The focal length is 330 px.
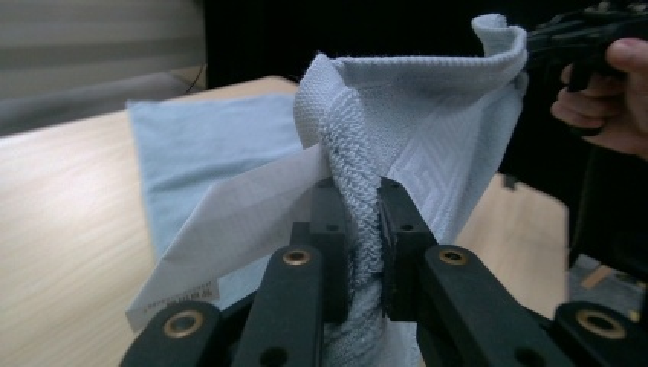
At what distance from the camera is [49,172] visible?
0.347m

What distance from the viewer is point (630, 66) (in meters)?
0.249

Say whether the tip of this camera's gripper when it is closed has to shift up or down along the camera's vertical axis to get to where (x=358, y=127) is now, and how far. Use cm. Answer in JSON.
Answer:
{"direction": "up", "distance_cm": 2.7}

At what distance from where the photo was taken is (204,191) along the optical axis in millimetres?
368

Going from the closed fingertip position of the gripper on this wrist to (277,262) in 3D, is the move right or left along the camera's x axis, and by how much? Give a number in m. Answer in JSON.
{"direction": "left", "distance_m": 0.019}

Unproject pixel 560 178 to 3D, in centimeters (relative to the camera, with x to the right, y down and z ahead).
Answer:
(66.1, -1.6, 92.2)

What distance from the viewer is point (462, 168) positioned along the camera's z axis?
0.183 m

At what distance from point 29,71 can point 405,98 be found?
1512 mm

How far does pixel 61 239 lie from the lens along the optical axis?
0.927ft

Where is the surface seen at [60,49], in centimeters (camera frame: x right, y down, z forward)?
(-97.1, -49.3, 121.0)

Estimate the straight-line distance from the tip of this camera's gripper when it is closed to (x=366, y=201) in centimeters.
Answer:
1.3

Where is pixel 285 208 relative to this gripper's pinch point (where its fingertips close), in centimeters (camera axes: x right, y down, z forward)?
(-2.4, 0.2, 0.9)

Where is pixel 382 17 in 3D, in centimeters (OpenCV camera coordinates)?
(18.5, -52.5, 104.3)

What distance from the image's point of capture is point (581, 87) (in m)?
0.282

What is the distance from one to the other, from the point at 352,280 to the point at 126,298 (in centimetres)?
23.5

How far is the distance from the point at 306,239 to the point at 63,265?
27.7 centimetres

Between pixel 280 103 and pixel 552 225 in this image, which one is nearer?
pixel 552 225

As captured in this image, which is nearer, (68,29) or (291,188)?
(291,188)

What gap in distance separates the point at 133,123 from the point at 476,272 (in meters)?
0.500

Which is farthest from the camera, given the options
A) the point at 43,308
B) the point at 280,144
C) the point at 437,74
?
the point at 280,144

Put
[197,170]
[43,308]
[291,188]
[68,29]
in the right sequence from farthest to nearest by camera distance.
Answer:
[68,29] > [197,170] > [43,308] > [291,188]

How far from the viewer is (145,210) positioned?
0.330 m

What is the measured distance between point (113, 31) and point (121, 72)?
0.174 meters

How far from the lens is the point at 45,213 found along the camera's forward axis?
302 mm

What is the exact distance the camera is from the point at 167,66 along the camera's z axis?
63.30 inches

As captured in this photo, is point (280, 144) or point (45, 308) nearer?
point (45, 308)

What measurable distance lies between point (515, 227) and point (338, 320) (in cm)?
43.4
